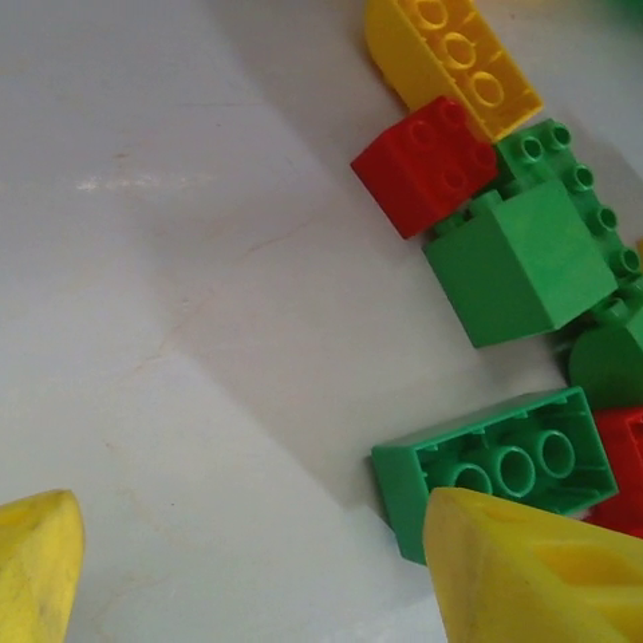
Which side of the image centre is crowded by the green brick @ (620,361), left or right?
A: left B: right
B
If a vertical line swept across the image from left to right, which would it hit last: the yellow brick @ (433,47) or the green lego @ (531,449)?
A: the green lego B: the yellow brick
A
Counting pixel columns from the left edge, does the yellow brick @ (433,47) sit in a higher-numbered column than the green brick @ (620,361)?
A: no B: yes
A
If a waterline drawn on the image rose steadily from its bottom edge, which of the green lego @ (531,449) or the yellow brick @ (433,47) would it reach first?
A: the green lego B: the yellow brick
A
